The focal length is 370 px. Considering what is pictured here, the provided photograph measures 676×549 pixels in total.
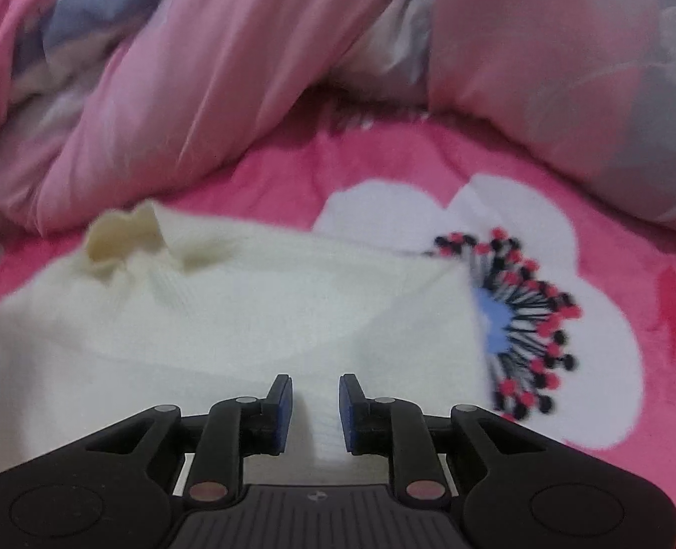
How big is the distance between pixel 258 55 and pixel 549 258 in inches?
10.07

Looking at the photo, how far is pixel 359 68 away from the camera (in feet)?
0.911

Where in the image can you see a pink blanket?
[301,167]

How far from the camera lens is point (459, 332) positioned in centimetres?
19.1

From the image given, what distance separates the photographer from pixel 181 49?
0.216 meters

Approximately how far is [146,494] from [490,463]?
0.068 m

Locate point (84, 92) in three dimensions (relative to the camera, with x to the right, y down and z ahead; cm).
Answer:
(-22.1, -16.7, 24.4)

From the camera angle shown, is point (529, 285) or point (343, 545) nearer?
point (343, 545)

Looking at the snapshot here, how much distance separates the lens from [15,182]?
0.257 m

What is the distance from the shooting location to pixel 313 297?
22.2cm

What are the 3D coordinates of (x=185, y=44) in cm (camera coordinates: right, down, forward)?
(-10.7, -16.9, 21.5)

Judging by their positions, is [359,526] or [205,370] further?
[205,370]

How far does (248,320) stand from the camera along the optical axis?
0.221 meters

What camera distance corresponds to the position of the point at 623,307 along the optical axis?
0.205 m

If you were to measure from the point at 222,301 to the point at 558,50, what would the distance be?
0.283 meters

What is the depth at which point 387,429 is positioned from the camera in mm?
93

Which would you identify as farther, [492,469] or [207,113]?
[207,113]

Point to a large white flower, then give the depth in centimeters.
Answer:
(585, 352), 19.5 centimeters

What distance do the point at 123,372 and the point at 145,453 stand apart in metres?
0.176
